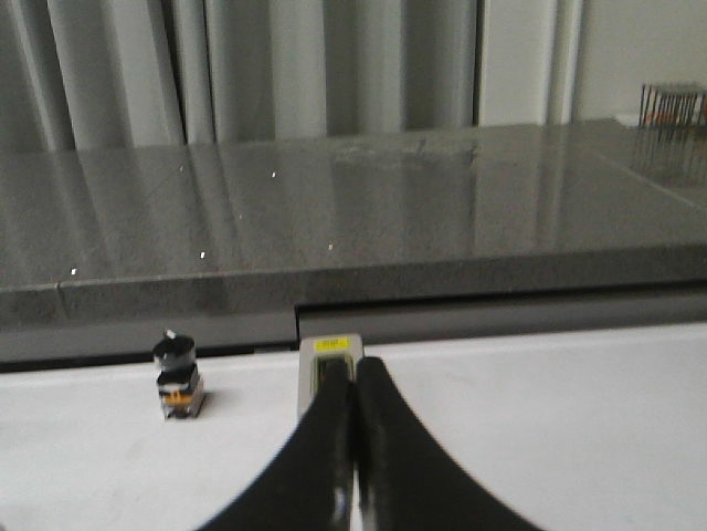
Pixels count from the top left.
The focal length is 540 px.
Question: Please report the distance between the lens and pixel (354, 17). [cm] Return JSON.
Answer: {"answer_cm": 113.6}

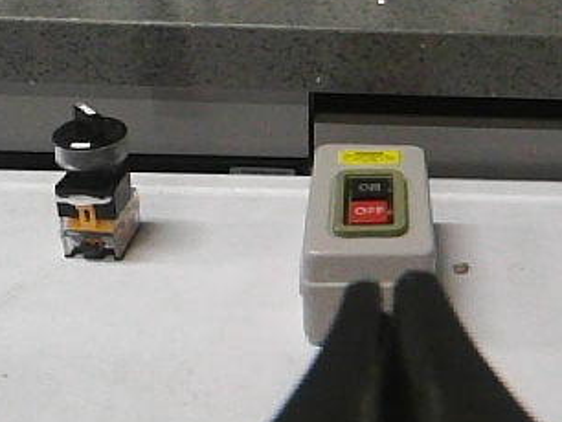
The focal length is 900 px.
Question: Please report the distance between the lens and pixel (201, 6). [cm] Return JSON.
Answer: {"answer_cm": 51.4}

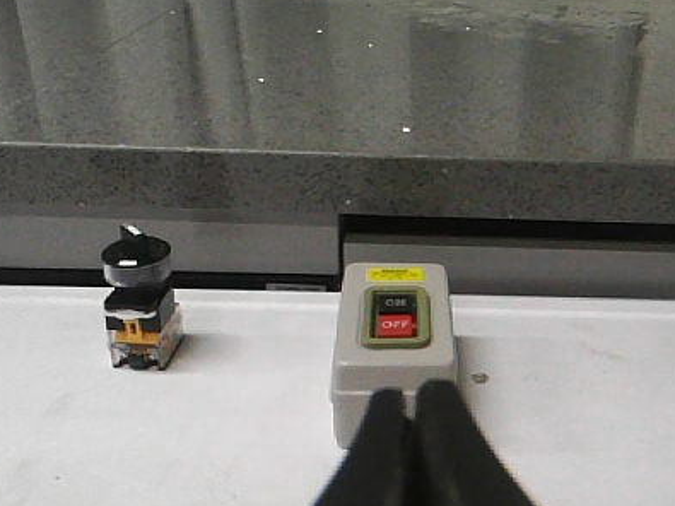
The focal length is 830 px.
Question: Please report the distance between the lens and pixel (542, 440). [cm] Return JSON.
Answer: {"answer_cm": 39.1}

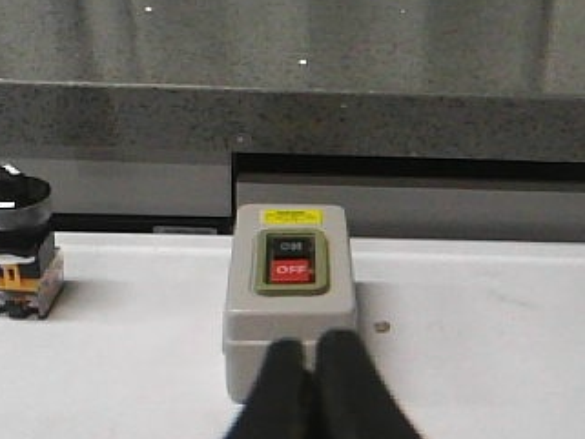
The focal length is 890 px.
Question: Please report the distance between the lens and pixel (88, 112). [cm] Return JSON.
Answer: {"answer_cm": 49.1}

